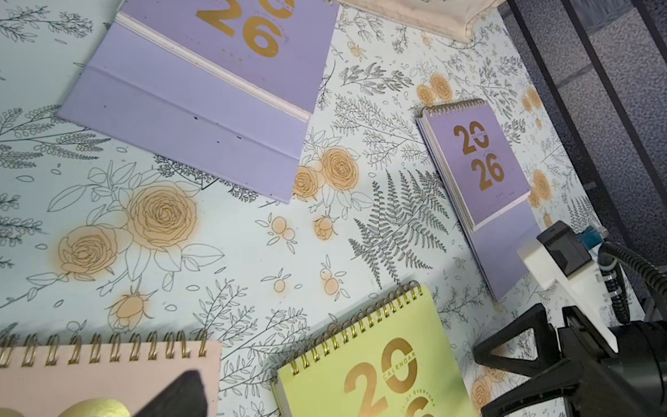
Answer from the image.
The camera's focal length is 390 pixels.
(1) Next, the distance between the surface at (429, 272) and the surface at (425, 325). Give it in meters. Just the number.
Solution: 0.056
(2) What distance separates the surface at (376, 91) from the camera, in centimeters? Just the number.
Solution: 41.4
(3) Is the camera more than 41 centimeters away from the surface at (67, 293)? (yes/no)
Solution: no
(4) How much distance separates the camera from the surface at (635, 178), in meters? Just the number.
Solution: 0.606
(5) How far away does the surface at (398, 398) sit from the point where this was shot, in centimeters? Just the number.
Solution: 30.5
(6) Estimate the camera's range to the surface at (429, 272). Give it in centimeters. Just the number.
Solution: 37.9
